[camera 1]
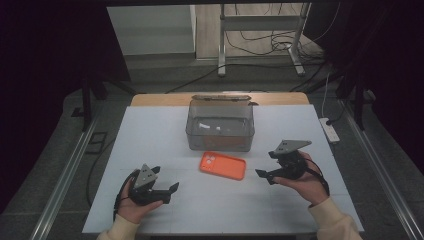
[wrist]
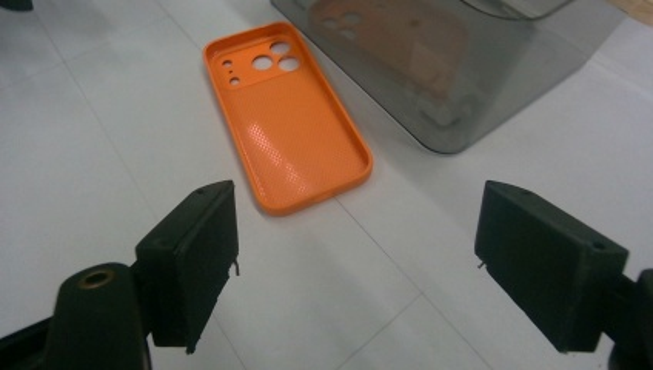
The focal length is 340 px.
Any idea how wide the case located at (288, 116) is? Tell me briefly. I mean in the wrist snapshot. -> I'd say 3.0 inches.
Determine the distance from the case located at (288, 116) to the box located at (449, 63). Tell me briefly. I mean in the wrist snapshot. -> About 4.3 inches, straight-line.
